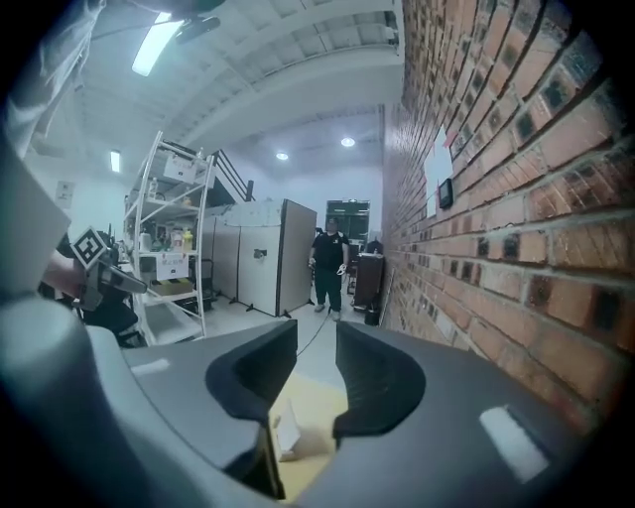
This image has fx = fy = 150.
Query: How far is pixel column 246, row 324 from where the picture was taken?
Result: It's about 6.0 ft away.
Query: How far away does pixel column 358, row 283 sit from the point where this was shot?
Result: Maybe 8.4 ft.
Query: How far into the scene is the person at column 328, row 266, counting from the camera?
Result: It's 7.8 ft away.
